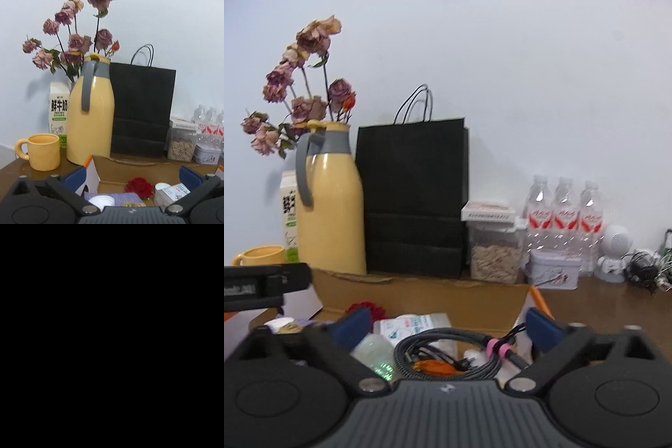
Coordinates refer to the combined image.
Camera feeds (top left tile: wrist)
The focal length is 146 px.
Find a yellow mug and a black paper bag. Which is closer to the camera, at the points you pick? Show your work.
Yellow mug: pixel (43, 152), depth ≈ 31.0 cm
Black paper bag: pixel (142, 113), depth ≈ 50.9 cm
Compare the depths: 31.0 < 50.9
Closer: yellow mug
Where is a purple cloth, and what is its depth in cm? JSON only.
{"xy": [122, 197], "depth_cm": 23.5}
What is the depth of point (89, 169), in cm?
27.3
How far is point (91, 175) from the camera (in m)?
0.277
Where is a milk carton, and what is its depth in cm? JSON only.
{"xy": [58, 115], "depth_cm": 45.3}
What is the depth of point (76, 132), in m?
0.373
